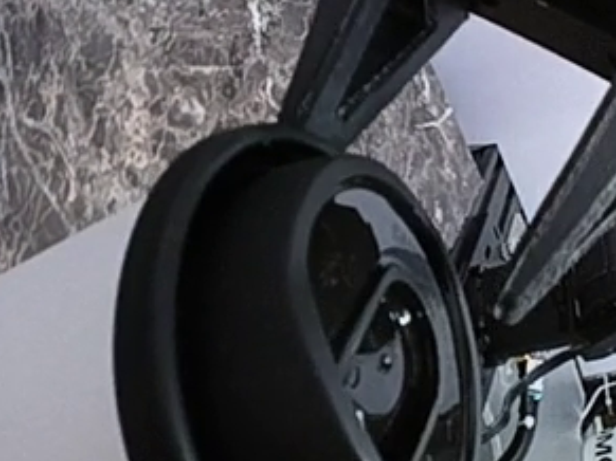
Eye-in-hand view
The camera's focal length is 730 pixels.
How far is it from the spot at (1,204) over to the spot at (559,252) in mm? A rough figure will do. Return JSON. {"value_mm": 155}
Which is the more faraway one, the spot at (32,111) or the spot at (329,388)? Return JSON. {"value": "spot at (32,111)"}
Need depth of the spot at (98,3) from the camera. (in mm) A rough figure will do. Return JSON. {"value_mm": 256}
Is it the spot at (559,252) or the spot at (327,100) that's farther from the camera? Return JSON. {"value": "spot at (327,100)"}
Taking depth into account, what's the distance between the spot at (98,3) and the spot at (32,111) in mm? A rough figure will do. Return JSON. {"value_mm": 62}
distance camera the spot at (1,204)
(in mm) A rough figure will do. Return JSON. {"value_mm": 200}
